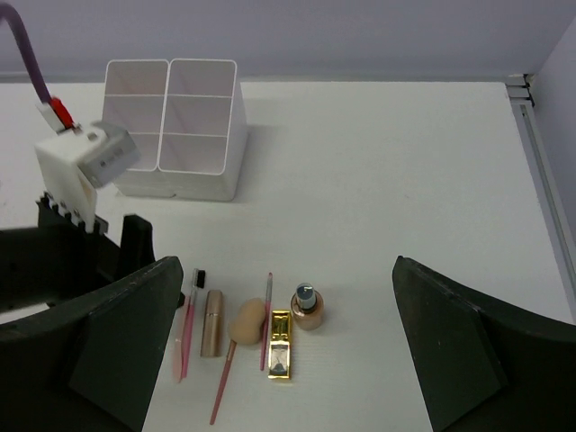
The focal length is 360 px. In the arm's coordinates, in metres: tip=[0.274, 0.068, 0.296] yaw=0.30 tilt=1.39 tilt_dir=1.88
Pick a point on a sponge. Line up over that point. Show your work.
Sponge: pixel (246, 322)
Where the gripper would land: (311, 363)
Error right in the image ≈ -0.072 m
Error up in the image ≈ 0.041 m
Image right, in the arm's axes = (cos(yaw), sin(yaw)) = (cos(0.30), sin(0.30)) = (0.955, 0.296)
Image up, in the arm's axes = (-sin(yaw), cos(yaw)) = (-0.296, 0.955)
Move = error right × image right + error up × image up = -0.072 × (0.955, 0.296) + 0.041 × (-0.296, 0.955) = (-0.081, 0.018) m
Target = tip + move = (0.274, 0.068) + (-0.081, 0.018) = (0.193, 0.086) m
Distance to move = √((-0.081)² + 0.018²) = 0.083 m
Lined up to begin with (within 0.02 m)? 0.083 ≥ 0.02, so no
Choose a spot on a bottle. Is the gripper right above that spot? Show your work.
Bottle: pixel (306, 308)
Where the gripper would land: (311, 363)
Error right in the image ≈ -0.001 m
Error up in the image ≈ 0.046 m
Image right, in the arm's axes = (cos(yaw), sin(yaw)) = (cos(0.30), sin(0.30)) = (0.955, 0.296)
Image up, in the arm's axes = (-sin(yaw), cos(yaw)) = (-0.296, 0.955)
Move = error right × image right + error up × image up = -0.001 × (0.955, 0.296) + 0.046 × (-0.296, 0.955) = (-0.015, 0.044) m
Target = tip + move = (0.274, 0.068) + (-0.015, 0.044) = (0.259, 0.112) m
Distance to move = √((-0.015)² + 0.044²) = 0.046 m
Lined up (within 0.02 m)? 0.046 ≥ 0.02, so no
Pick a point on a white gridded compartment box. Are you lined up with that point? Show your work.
White gridded compartment box: pixel (175, 126)
Where the gripper would land: (311, 363)
Error right in the image ≈ -0.181 m
Error up in the image ≈ 0.311 m
Image right, in the arm's axes = (cos(yaw), sin(yaw)) = (cos(0.30), sin(0.30)) = (0.955, 0.296)
Image up, in the arm's axes = (-sin(yaw), cos(yaw)) = (-0.296, 0.955)
Move = error right × image right + error up × image up = -0.181 × (0.955, 0.296) + 0.311 × (-0.296, 0.955) = (-0.265, 0.243) m
Target = tip + move = (0.274, 0.068) + (-0.265, 0.243) = (0.009, 0.311) m
Distance to move = √((-0.265)² + 0.243²) = 0.360 m
Lined up (within 0.02 m)? 0.360 ≥ 0.02, so no
